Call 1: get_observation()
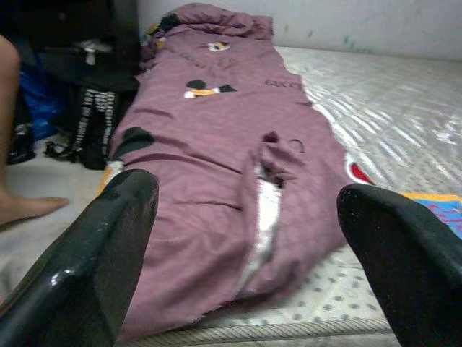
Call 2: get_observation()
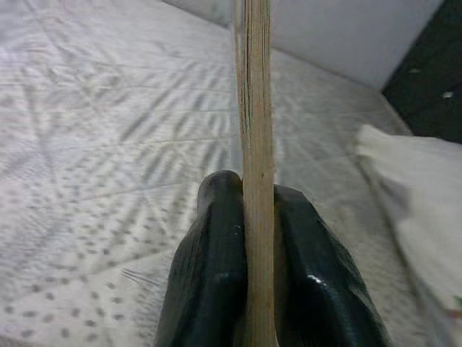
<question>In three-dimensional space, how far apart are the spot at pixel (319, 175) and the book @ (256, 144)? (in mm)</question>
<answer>566</answer>
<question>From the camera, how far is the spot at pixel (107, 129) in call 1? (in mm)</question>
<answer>1059</answer>
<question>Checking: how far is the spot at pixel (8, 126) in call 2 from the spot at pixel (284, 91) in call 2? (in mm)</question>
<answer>738</answer>
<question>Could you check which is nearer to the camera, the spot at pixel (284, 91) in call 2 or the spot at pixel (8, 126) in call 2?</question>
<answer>spot at pixel (8, 126) in call 2</answer>
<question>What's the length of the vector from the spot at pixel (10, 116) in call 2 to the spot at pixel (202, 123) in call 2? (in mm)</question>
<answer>316</answer>
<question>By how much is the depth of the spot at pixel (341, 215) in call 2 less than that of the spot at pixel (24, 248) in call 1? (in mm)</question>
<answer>271</answer>
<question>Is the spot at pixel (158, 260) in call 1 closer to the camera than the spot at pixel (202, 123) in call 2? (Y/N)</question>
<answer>Y</answer>
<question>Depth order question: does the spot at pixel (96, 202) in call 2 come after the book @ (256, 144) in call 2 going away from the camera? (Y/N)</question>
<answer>Y</answer>
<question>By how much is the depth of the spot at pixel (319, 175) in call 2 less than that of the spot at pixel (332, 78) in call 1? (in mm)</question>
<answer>400</answer>
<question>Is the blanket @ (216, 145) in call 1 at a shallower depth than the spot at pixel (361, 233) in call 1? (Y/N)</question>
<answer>N</answer>
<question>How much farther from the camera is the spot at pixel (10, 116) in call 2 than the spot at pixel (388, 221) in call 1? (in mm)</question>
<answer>357</answer>
